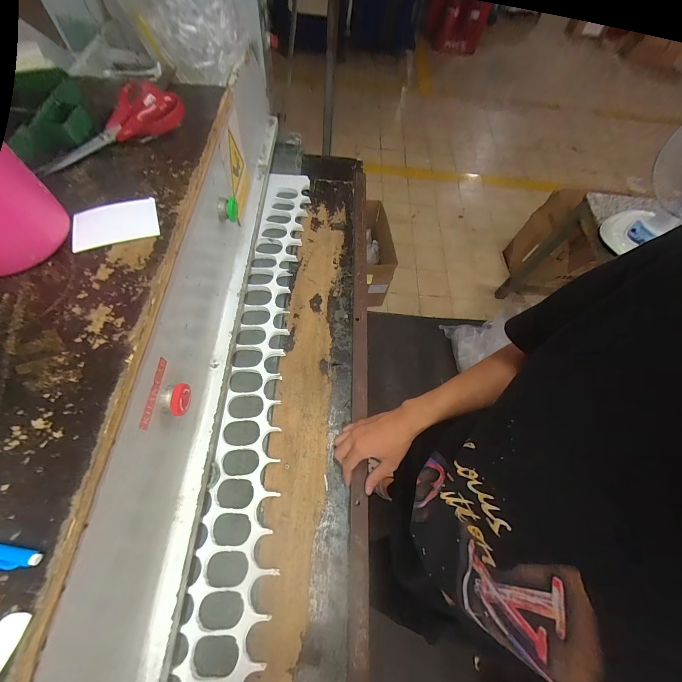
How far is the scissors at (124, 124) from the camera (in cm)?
41.8
